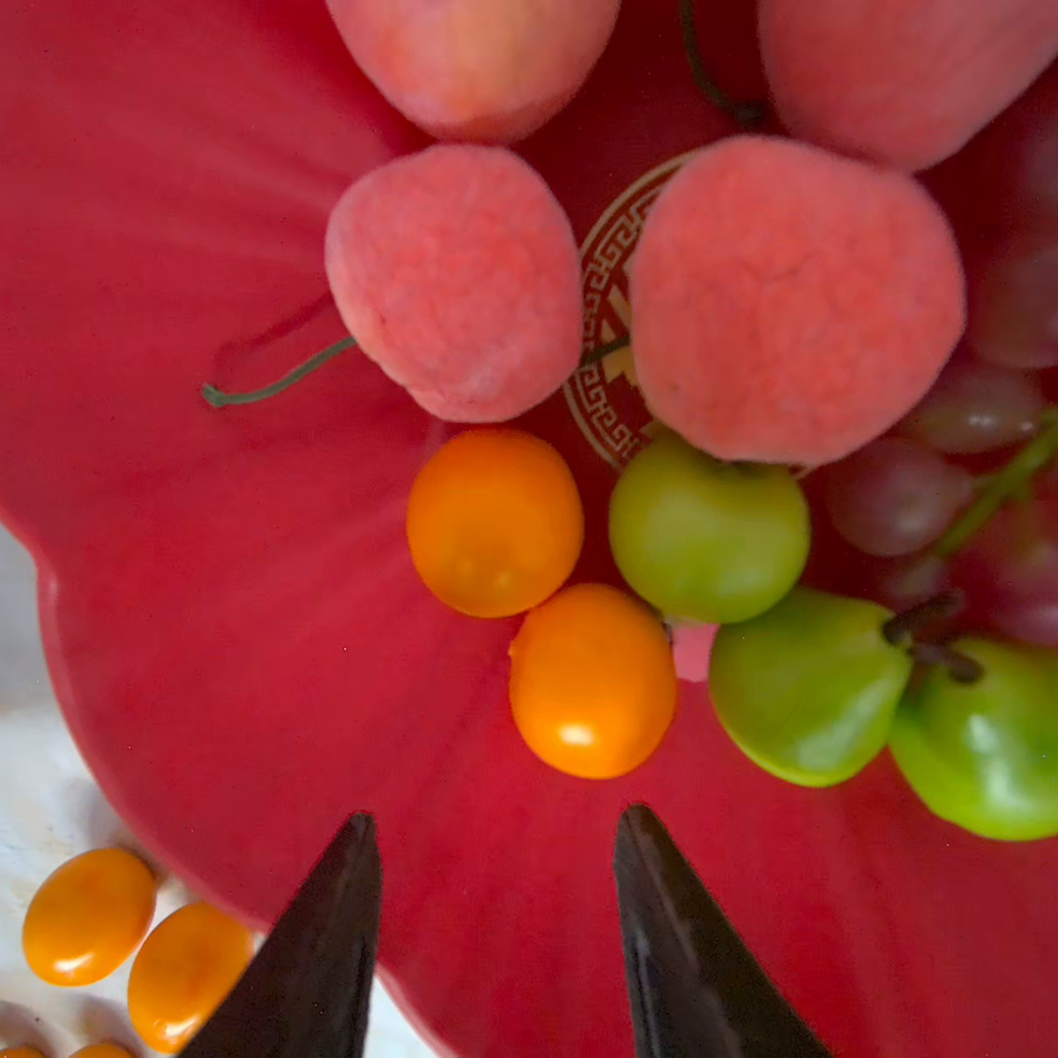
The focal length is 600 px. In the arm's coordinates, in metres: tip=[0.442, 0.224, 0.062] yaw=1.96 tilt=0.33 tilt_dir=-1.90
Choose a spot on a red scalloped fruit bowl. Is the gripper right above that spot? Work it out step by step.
Red scalloped fruit bowl: pixel (105, 160)
Going straight down, the gripper lands at: (529, 728)
Error right in the image ~ -0.067 m
Error up in the image ~ 0.099 m
Image right, in the arm's axes = (cos(yaw), sin(yaw)) = (cos(1.96), sin(1.96)) = (-0.379, 0.925)
Image up, in the arm's axes = (-sin(yaw), cos(yaw)) = (-0.925, -0.379)
Move = error right * image right + error up * image up = -0.067 * (-0.379, 0.925) + 0.099 * (-0.925, -0.379) = (-0.066, -0.099) m
Goal = tip + move = (0.442, 0.224) + (-0.066, -0.099) = (0.376, 0.125) m
Distance to move = sqrt((-0.066)**2 + (-0.099)**2) = 0.119 m
Lined up (within 0.02 m)? 0.119 >= 0.02, so no
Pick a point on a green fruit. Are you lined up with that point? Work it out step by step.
Green fruit: pixel (1005, 747)
Going straight down, the gripper lands at: (529, 728)
Error right in the image ~ 0.074 m
Error up in the image ~ 0.018 m (measured in the arm's xy plane; from this camera angle, the point appears below the landing spot)
Image right, in the arm's axes = (cos(yaw), sin(yaw)) = (cos(1.96), sin(1.96)) = (-0.379, 0.925)
Image up, in the arm's axes = (-sin(yaw), cos(yaw)) = (-0.925, -0.379)
Move = error right * image right + error up * image up = 0.074 * (-0.379, 0.925) + 0.018 * (-0.925, -0.379) = (-0.045, 0.062) m
Goal = tip + move = (0.442, 0.224) + (-0.045, 0.062) = (0.397, 0.286) m
Distance to move = sqrt((-0.045)**2 + 0.062**2) = 0.077 m
Lined up (within 0.02 m)? 0.077 >= 0.02, so no
